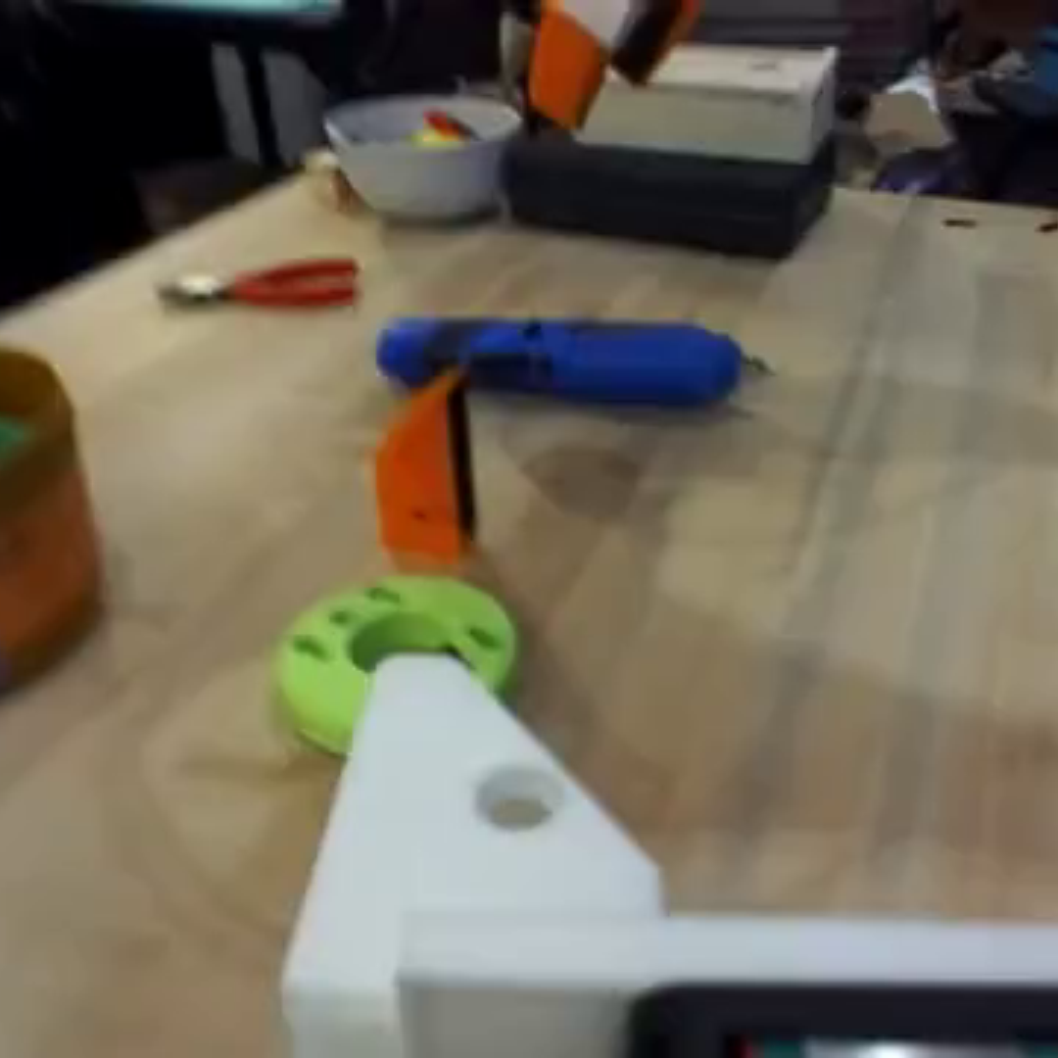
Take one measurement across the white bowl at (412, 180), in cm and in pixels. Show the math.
Physical size: about 12.1 cm
Edge pixels: (339, 157), (501, 157)
Size in pixels = 501 - 339 = 162 px
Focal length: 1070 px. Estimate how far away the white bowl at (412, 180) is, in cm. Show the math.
Distance = focal length * physical size / size in pixels = 1070 * 12.1 / 162 = 79.9 cm
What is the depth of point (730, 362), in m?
0.579
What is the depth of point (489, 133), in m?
0.897
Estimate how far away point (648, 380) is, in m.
0.581
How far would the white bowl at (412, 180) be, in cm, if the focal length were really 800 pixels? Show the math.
Distance = focal length * physical size / size in pixels = 800 * 12.1 / 162 = 59.8 cm
